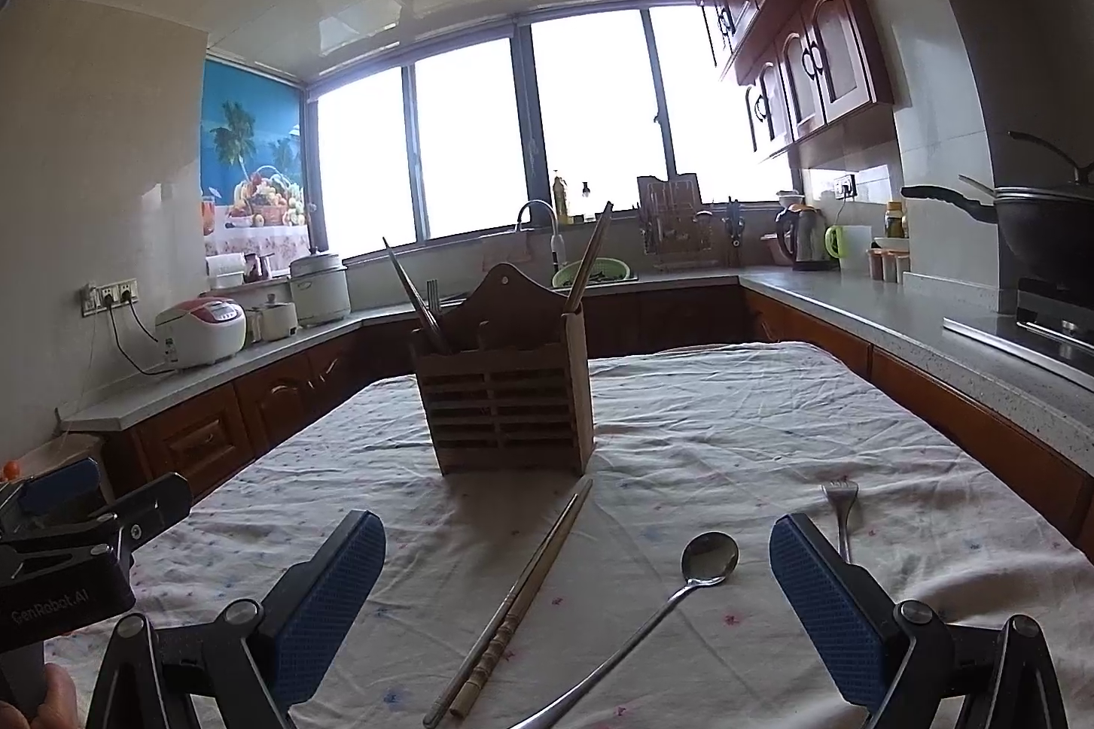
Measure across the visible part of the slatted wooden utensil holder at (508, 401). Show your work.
Physical size ~ 19.0 cm
Opposite edges: (492, 268), (510, 468)
Apparent size = sqrt((510 - 492)**2 + (468 - 268)**2) = 201 px
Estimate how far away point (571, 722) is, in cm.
16.2
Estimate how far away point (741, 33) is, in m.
1.266
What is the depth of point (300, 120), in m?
2.075
